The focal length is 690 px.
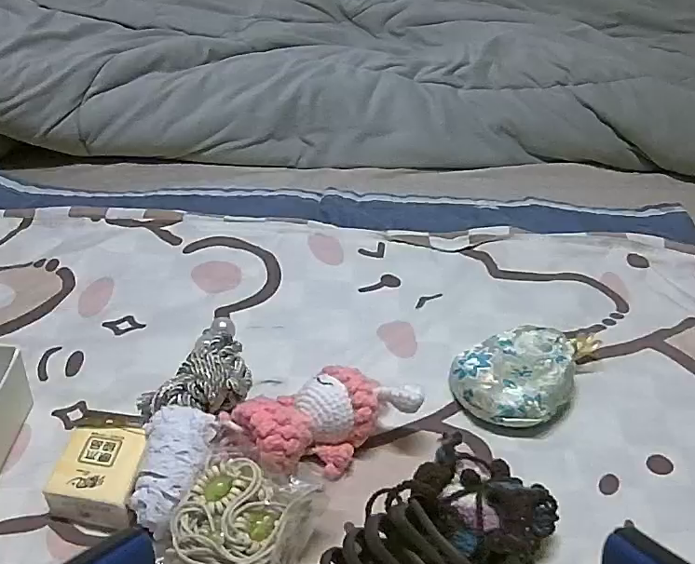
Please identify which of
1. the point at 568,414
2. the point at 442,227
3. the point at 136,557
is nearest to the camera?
the point at 136,557

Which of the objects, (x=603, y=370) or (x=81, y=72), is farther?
(x=81, y=72)

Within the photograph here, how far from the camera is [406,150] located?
818mm

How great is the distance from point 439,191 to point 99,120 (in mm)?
414

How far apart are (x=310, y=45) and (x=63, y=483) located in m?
0.69

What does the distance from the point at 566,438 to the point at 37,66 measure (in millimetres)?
716

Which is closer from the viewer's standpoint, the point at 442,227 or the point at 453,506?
the point at 453,506

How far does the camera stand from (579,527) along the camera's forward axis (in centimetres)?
38.5

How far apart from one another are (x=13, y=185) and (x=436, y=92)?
50.6 cm

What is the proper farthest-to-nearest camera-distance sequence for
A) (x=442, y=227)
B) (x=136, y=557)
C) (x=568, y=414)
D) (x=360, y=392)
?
(x=442, y=227), (x=568, y=414), (x=360, y=392), (x=136, y=557)

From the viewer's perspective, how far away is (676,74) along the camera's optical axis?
2.803 feet

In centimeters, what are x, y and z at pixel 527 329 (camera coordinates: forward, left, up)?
(50.2, -13.3, -3.4)

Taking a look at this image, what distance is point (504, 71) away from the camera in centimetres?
82.8

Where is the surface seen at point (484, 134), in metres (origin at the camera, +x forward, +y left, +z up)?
(0.824, -0.165, 0.182)

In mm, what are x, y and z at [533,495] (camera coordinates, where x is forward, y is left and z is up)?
(354, -101, -115)

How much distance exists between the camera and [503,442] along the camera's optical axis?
448mm

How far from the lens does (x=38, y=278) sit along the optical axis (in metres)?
0.58

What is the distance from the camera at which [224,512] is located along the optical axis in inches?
13.52

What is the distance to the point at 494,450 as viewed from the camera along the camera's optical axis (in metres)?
0.44

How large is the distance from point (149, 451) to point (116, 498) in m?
0.03

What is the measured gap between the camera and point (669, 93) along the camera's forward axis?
82.4cm

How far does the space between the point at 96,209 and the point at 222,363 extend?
277 mm

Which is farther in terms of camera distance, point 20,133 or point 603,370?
point 20,133
